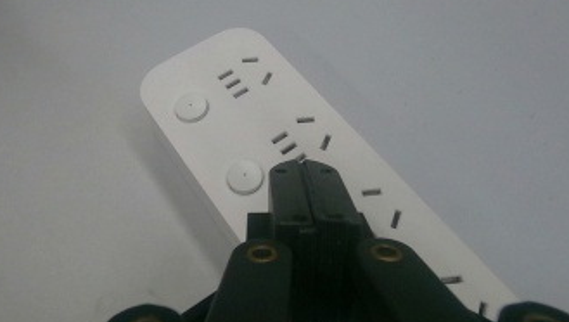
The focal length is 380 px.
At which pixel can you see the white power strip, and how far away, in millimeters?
[274,125], 164 millimeters

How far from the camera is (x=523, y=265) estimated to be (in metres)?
0.174

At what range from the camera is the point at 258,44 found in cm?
18.5

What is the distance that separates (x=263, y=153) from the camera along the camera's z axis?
0.158 metres

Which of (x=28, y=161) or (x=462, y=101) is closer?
(x=28, y=161)

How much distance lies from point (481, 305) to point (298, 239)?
0.316 feet

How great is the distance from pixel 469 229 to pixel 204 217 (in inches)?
4.88

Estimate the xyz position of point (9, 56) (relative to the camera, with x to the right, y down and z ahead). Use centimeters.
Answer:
(-16.5, -6.3, 21.4)

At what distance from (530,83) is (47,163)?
0.876ft

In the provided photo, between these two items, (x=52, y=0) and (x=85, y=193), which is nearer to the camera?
(x=85, y=193)

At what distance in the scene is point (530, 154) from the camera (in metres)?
0.201

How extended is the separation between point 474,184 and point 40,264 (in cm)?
20.9

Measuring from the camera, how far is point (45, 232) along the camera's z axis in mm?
168

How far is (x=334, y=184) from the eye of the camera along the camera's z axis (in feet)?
0.295

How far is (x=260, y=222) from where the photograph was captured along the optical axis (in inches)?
3.29

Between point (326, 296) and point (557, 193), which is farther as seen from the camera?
point (557, 193)

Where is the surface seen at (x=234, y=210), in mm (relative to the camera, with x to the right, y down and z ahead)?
(-20, 19, 146)

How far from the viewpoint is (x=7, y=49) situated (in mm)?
216
